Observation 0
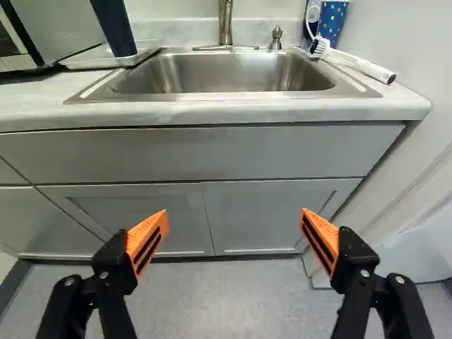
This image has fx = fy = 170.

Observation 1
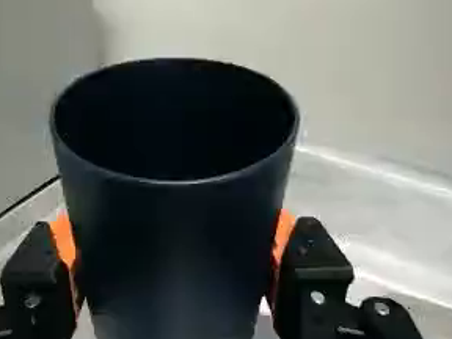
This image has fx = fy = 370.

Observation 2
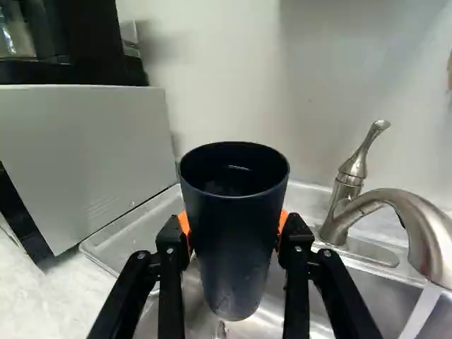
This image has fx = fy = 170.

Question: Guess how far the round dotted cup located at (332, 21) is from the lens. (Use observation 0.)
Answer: 55.5 cm

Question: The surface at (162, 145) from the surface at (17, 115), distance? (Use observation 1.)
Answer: 24.1 cm

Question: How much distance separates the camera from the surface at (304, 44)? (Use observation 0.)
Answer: 71.3 cm

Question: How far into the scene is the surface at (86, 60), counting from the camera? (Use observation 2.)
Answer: 32.0 cm

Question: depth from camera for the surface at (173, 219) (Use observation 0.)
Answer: 59.5 cm

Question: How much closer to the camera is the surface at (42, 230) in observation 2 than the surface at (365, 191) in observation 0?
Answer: 19.6 cm

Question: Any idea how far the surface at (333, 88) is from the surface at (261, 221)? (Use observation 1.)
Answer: 32.9 cm

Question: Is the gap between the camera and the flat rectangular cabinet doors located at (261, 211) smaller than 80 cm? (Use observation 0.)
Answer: Yes

